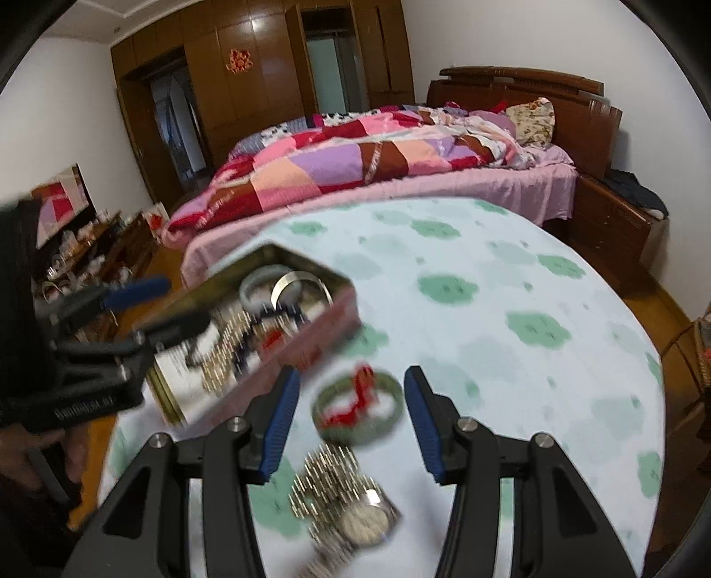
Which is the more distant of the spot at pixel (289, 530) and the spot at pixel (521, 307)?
spot at pixel (521, 307)

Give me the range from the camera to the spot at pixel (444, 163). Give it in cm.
93.2

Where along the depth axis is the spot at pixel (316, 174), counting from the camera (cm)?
84.9

